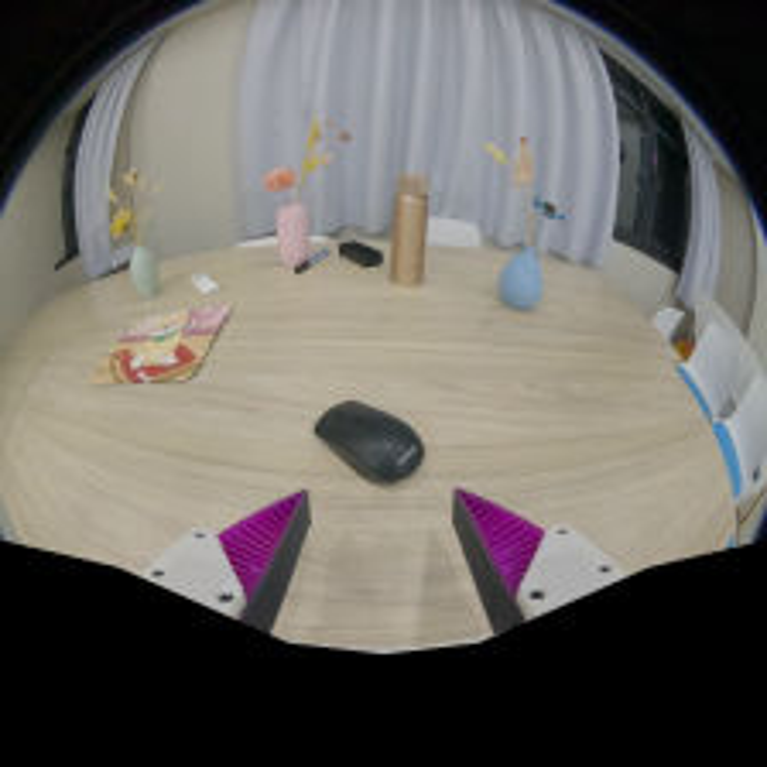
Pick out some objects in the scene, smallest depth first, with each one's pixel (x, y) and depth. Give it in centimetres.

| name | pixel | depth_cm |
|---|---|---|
| black computer mouse | [378, 446] | 25.4 |
| illustrated booklet | [162, 347] | 38.6 |
| gold bottle | [412, 190] | 43.7 |
| pale green vase | [142, 261] | 45.7 |
| blue vase | [522, 279] | 47.0 |
| pink vase | [292, 220] | 54.3 |
| small white card | [203, 282] | 55.6 |
| black case | [361, 255] | 61.9 |
| white chair | [443, 231] | 109.3 |

